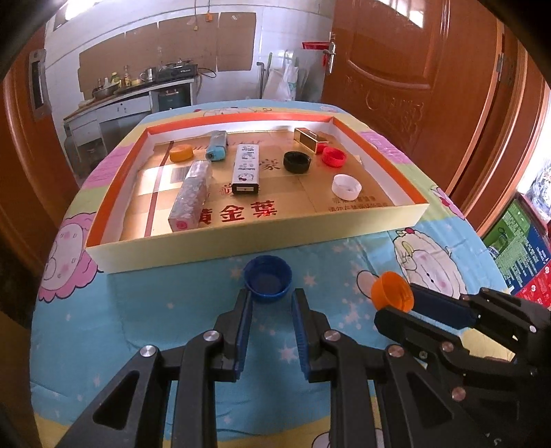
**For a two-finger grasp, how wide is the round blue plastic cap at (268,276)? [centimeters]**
3.0 cm

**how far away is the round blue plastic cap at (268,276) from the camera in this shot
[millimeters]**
138 mm

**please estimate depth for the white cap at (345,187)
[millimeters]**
206 mm

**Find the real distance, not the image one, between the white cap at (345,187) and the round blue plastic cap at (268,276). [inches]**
5.1 in

